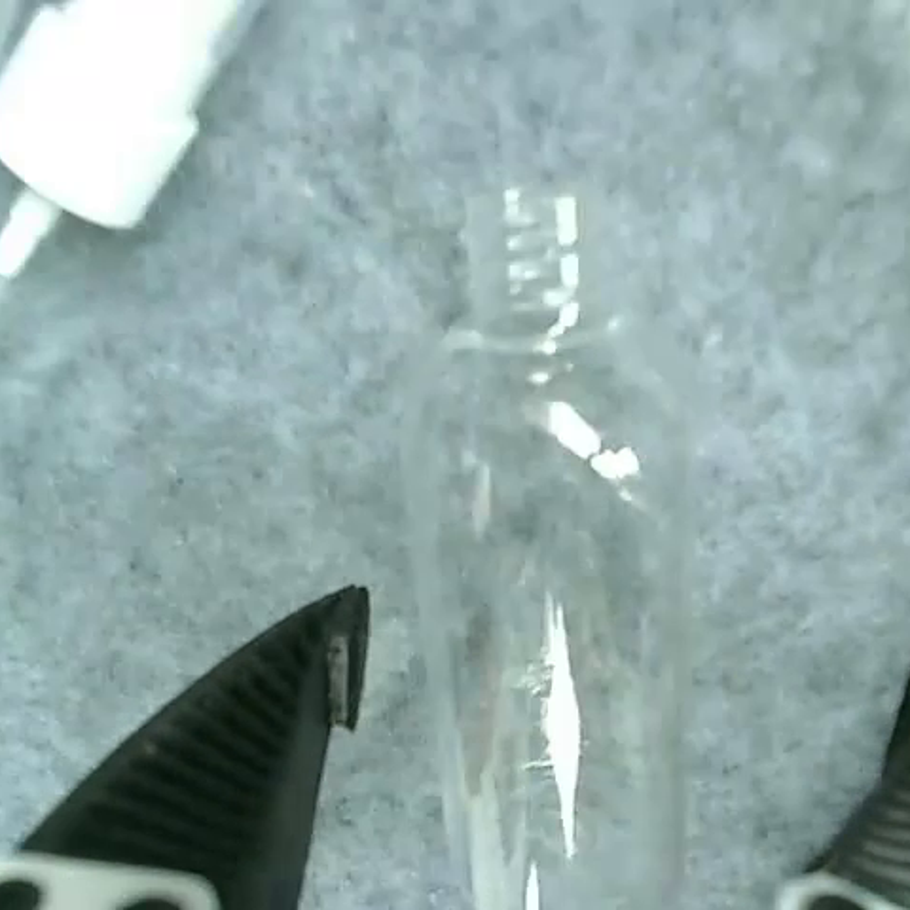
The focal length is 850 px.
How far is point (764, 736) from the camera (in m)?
0.171
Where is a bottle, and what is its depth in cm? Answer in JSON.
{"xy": [546, 425], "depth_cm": 14.4}
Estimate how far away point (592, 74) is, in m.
0.120
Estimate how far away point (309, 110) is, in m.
0.123
